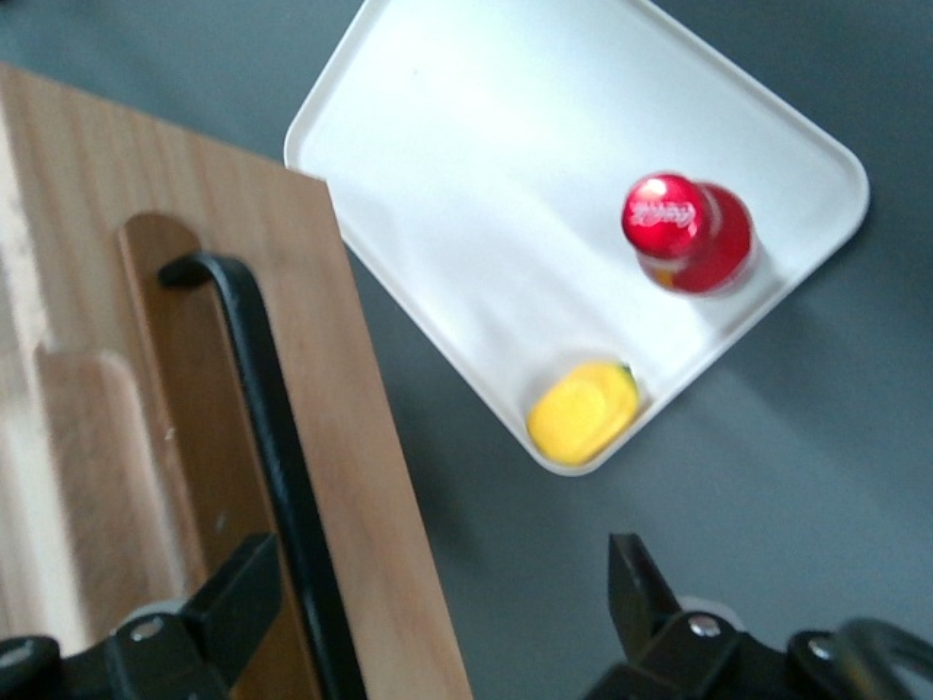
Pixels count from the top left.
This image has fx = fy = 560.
1. Scanning the photo bottom row first and moving up, which gets encountered earlier, the red bottle @ <688, 229> or the lemon?
The lemon.
2. Judging sizes from this photo as if everything were the same distance away, would you underestimate or overestimate the size of the red bottle @ <688, 229> relative to the lemon?
Overestimate.
